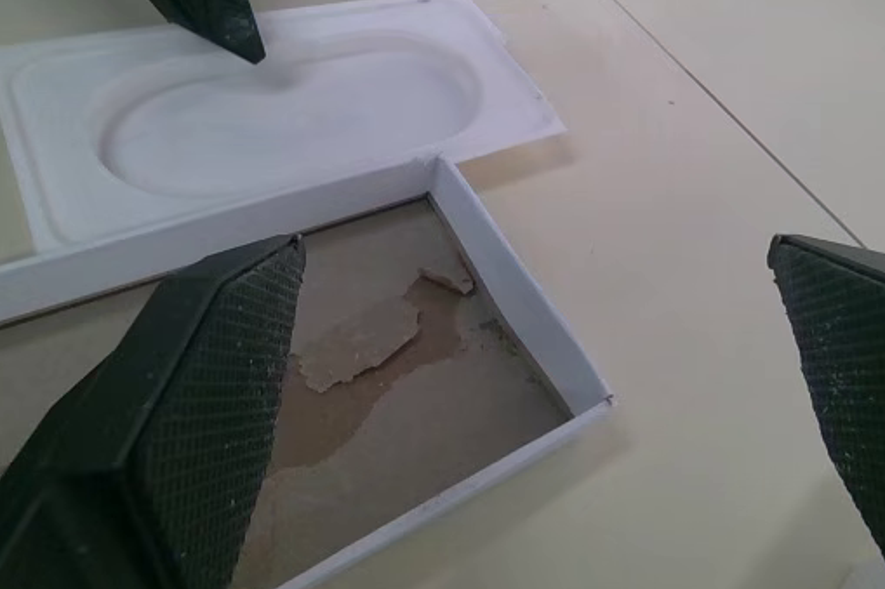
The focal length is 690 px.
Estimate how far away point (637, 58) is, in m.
0.32
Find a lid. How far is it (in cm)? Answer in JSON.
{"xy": [136, 129], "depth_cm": 21.5}
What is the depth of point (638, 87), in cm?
30.0
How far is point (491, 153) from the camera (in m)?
0.25
